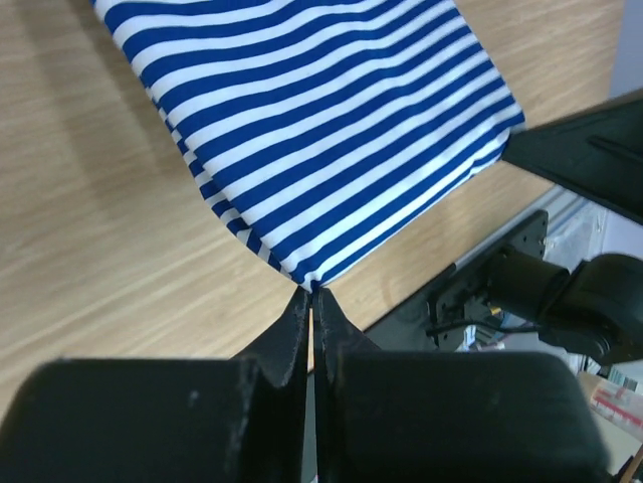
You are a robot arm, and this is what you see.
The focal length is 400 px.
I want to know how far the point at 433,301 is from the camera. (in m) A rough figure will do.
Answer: Approximately 0.36 m
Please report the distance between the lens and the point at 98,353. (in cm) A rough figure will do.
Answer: Approximately 20 cm
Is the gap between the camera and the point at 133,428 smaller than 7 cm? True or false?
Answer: True
